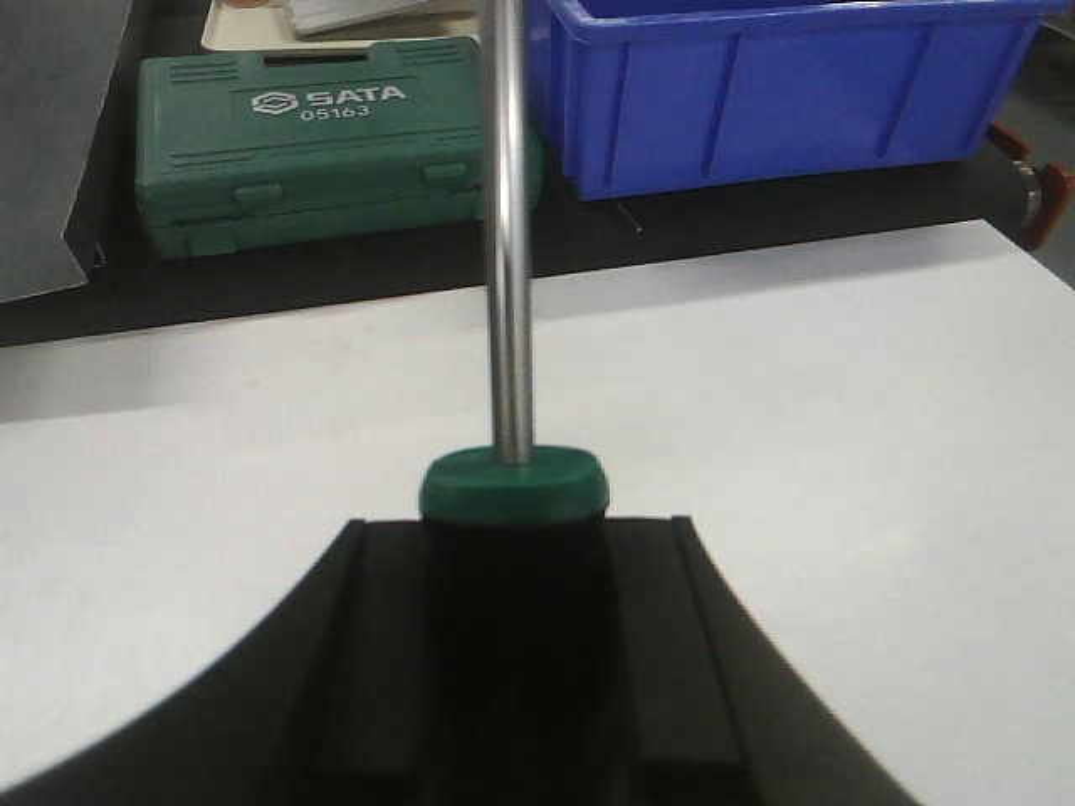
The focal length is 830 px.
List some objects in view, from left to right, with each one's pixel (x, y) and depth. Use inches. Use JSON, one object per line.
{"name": "green tool case", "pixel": [237, 151], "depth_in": 27.2}
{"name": "blue plastic bin", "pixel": [632, 96], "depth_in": 28.3}

